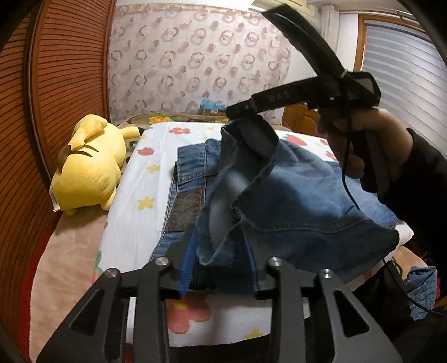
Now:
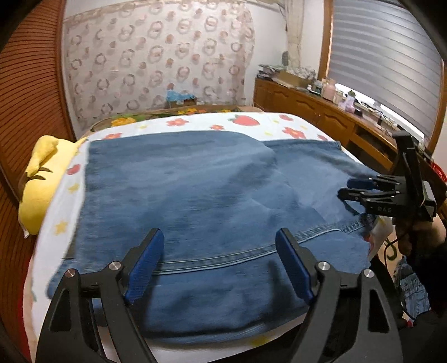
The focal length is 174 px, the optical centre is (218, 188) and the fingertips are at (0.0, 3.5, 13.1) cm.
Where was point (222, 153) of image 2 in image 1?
[299, 164]
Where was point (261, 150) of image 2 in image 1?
[326, 167]
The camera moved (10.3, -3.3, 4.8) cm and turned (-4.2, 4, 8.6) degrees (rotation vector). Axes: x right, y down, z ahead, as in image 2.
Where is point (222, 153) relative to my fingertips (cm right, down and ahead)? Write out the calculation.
Same point in image 1: (299, 164)
Lens distortion: too large to triangulate
Estimated depth ~ 23.0 cm
Right of the camera = (x - centre x) * depth / focal length = (222 - 218) * 23.0 / 174 = 0.5 cm
Down from the camera = (y - centre y) * depth / focal length = (153 - 188) * 23.0 / 174 = -4.6 cm
Offset = (right, down, depth) - fingertips = (0.5, -4.6, 23.0) - (0.0, 3.5, 13.1) = (0.5, -8.1, 9.9) cm
Is that point where the fingertips would close? no
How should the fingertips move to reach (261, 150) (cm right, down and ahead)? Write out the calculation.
Same point in image 1: (326, 167)
Lens distortion: too large to triangulate
Estimated depth ~ 24.0 cm
Right of the camera ~ 6.0 cm
Down from the camera ~ -5.4 cm
Offset = (right, down, depth) - fingertips = (6.0, -5.4, 24.0) - (0.0, 3.5, 13.1) = (6.0, -8.9, 10.9) cm
Is that point where the fingertips would close? no
